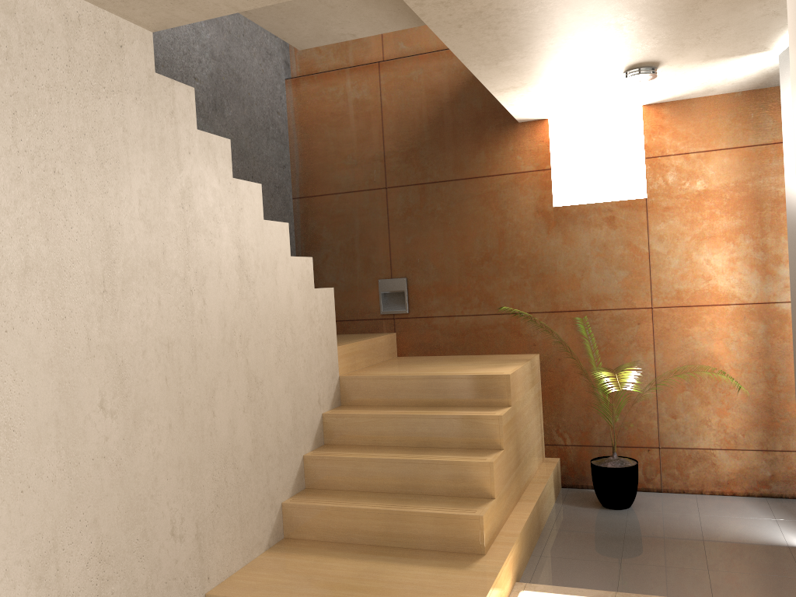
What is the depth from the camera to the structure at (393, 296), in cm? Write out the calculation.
Edges: (393, 278), (393, 314)
Actual size across the line of sight: about 27.0 cm
Apparent size = 314 - 278 = 36 px
Focal length: about 690 px
Depth = focal length * actual size / apparent size = 690 * 27.0 / 36 = 517.5 cm
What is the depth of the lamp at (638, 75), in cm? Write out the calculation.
Edges: (624, 75), (656, 73)
Actual size across the line of sight: about 17.3 cm
Apparent size = sqrt((656 - 624)^2 + (75 - 73)^2) = 32 px
Depth = focal length * actual size / apparent size = 690 * 17.3 / 32 = 373.0 cm
